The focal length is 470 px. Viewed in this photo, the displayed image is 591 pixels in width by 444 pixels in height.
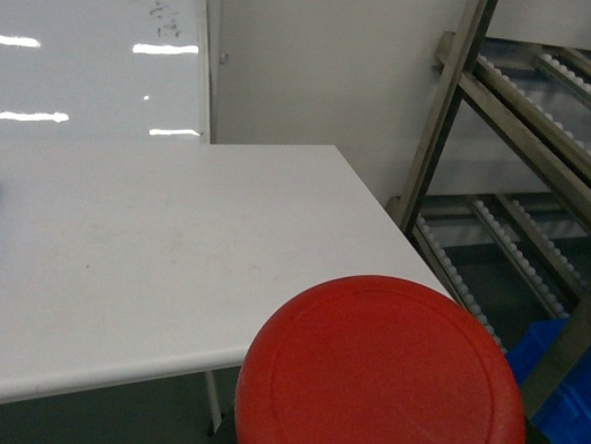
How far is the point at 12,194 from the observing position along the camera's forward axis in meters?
0.668

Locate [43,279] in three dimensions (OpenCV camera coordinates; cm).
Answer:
(-29.0, 6.7, 54.8)

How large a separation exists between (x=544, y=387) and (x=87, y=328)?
0.879 metres

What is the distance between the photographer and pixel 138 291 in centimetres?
55.6

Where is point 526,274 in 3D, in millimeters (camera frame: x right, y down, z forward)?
(728, 164, 1435)

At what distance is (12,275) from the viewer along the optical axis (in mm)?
545

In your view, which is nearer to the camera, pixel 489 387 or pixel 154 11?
pixel 489 387

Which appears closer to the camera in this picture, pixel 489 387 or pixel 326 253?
pixel 489 387

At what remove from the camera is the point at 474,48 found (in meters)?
1.112

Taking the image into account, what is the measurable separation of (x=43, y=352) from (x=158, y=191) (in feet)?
1.051

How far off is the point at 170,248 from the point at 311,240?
0.200 meters

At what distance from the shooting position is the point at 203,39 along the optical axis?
860mm

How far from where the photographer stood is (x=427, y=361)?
6.4 cm

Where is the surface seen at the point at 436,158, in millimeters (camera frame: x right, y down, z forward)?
(390, -177, 1287)

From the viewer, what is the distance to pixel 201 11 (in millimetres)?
849

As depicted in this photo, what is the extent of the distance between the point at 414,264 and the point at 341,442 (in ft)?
2.133

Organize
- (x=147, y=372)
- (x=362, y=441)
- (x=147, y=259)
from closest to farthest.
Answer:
(x=362, y=441), (x=147, y=372), (x=147, y=259)

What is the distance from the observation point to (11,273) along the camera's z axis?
1.799 ft

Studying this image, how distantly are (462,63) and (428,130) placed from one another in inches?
7.55

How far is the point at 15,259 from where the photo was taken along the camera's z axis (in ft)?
1.859

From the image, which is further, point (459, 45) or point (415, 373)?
point (459, 45)

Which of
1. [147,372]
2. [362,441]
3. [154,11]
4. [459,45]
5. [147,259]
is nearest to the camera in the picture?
[362,441]
